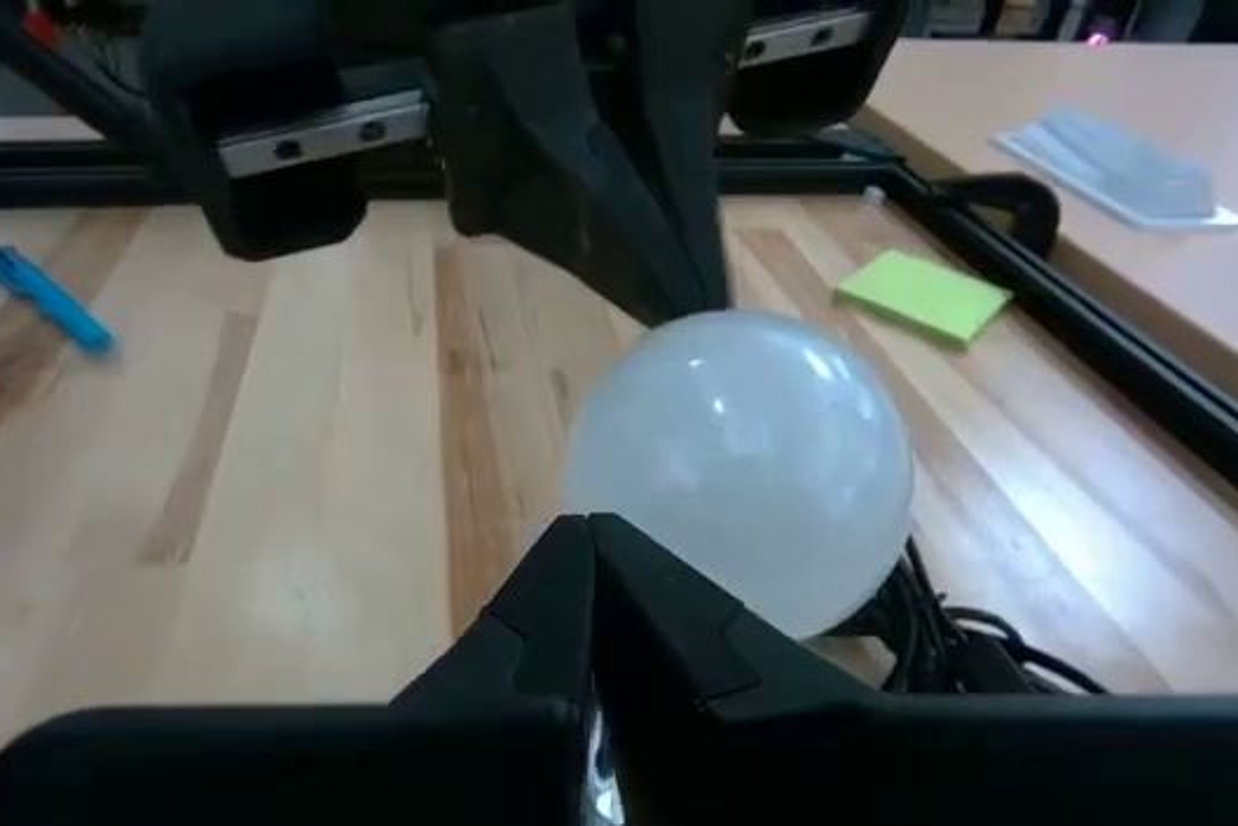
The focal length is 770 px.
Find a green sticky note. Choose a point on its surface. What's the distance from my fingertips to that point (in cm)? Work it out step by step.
Where the fingertips would meet: at (611, 551), depth ≈ 10.9 cm
Green sticky note: at (916, 291), depth ≈ 43.2 cm
Ahead = object depth - fingertip depth = 43.2 - 10.9 = 32.3 cm
Right of the fingertips ≈ 20.4 cm
Down from the fingertips ≈ -9.2 cm
Straight-line distance = sqrt(ahead^2 + right^2 + down^2) = sqrt(32.3^2 + 20.4^2 + (-9.2)^2) = 39.3 cm
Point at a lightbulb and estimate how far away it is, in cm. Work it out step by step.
Location: (738, 436)
Edges: (609, 371), (905, 541)
Span in the image = sqrt((905 - 609)^2 + (541 - 371)^2) = 341 px
Physical span ≈ 5.7 cm
Distance from the camera = focal length * physical span / span in the image = 770 * 5.7 / 341 = 12.9 cm
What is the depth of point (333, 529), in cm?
28.4
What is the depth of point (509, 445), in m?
0.323
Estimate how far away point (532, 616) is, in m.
0.074
